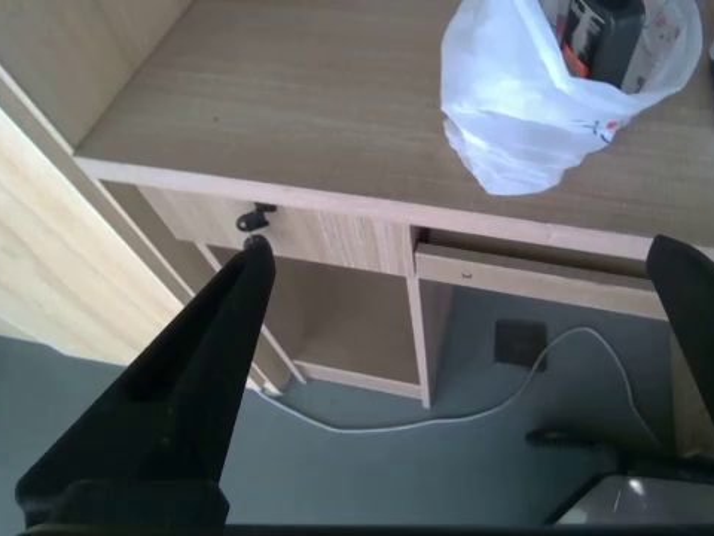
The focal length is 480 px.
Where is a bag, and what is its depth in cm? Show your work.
Position in the image: (534, 116)
Endpoints: (442, 97), (664, 97)
Apparent size = 664 - 442 = 222 px
Actual size ≈ 16.6 cm
Depth = focal length × actual size / apparent size = 480 × 16.6 / 222 = 35.9 cm
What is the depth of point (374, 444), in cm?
99.8
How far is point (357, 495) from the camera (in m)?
0.953
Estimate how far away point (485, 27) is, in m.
0.330
